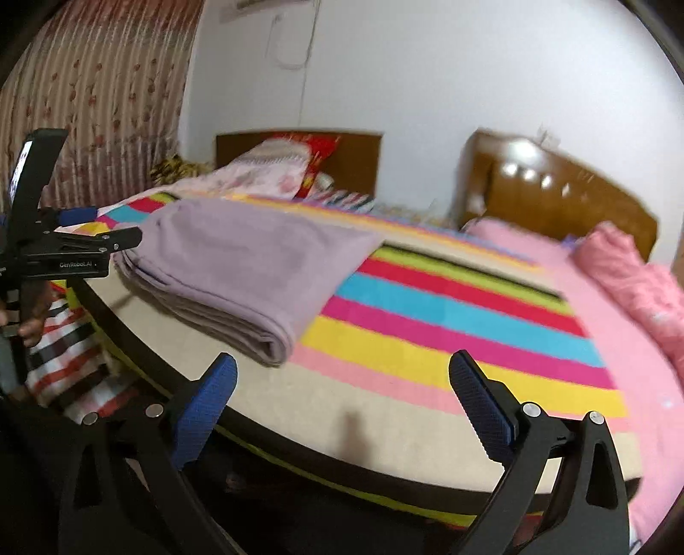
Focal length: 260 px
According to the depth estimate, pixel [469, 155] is 1.43 m from the camera.
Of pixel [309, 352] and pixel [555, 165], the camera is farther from pixel [555, 165].
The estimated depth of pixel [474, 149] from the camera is 1.36 m.
